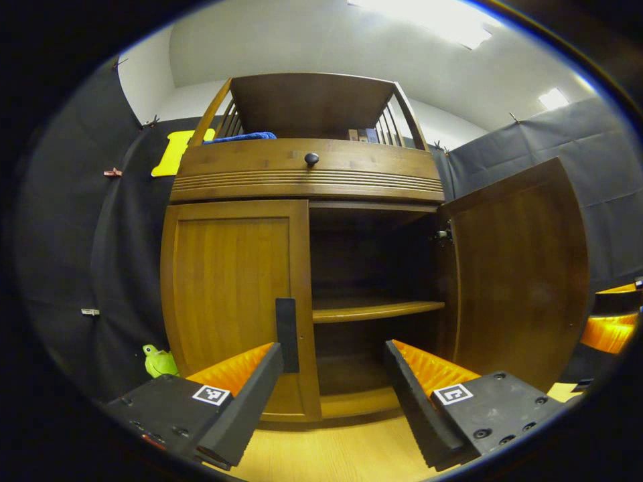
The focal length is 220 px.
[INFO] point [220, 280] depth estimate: 33 centimetres
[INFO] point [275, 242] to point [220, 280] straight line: 12 centimetres
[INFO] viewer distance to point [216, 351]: 30 centimetres
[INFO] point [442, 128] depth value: 159 centimetres
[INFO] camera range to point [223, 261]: 34 centimetres
